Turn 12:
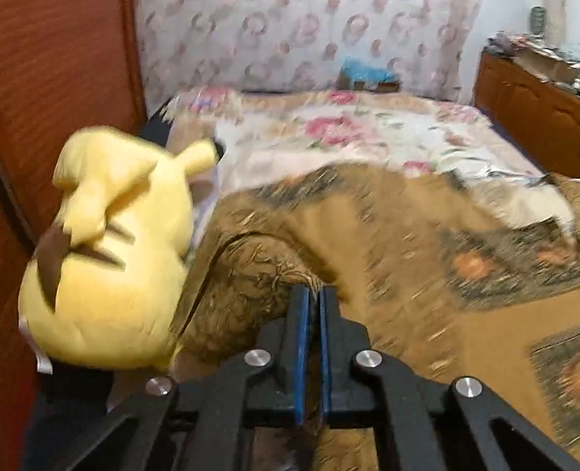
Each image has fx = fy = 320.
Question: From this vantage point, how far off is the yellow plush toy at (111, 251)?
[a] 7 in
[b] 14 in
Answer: b

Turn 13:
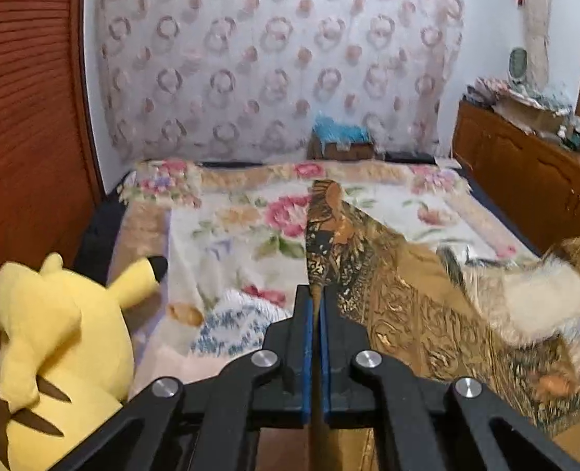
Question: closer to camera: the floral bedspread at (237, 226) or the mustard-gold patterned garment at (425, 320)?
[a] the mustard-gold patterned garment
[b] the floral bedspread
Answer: a

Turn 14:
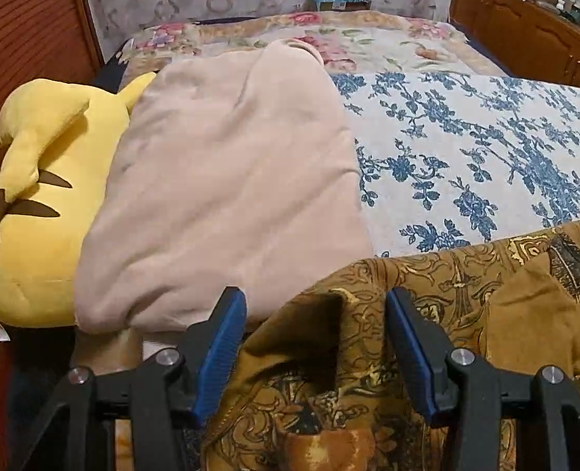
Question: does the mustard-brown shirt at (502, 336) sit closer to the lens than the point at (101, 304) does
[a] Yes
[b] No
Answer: a

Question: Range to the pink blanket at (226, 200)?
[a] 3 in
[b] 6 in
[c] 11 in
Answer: b

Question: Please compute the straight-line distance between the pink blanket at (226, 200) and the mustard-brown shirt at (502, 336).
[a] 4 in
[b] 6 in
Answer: b

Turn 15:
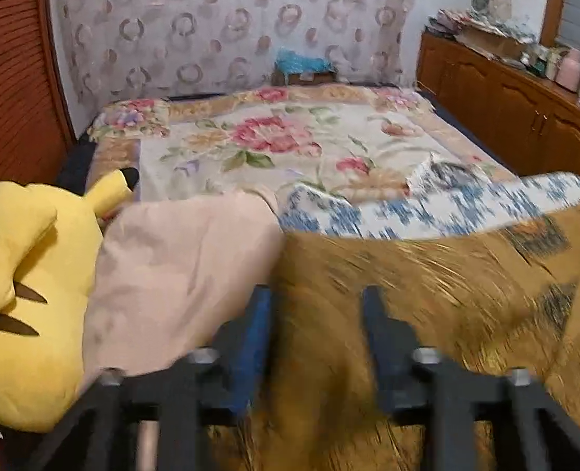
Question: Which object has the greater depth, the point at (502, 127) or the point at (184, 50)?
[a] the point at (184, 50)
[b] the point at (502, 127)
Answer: a

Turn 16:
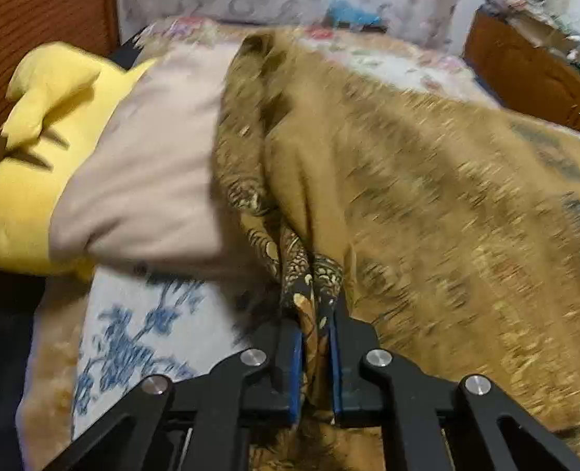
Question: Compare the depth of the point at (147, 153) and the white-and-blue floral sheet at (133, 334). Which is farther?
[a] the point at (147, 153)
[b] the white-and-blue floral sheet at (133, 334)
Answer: a

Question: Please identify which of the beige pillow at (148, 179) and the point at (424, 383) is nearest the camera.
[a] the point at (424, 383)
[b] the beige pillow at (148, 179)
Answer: a

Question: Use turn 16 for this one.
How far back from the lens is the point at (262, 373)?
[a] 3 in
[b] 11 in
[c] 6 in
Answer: a

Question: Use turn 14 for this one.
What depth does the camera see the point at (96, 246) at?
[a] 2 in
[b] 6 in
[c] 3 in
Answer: b

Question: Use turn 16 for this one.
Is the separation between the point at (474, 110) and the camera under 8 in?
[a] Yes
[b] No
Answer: b

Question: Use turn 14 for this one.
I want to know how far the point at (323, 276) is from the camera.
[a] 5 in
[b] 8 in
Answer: a

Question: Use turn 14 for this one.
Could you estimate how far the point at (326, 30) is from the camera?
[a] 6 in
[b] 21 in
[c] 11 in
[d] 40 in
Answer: d

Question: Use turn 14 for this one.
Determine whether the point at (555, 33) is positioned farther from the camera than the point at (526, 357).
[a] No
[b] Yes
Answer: b

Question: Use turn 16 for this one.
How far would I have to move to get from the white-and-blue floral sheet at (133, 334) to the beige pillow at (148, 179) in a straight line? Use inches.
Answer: 3 in

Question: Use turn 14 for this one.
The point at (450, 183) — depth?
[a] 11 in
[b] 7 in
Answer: b

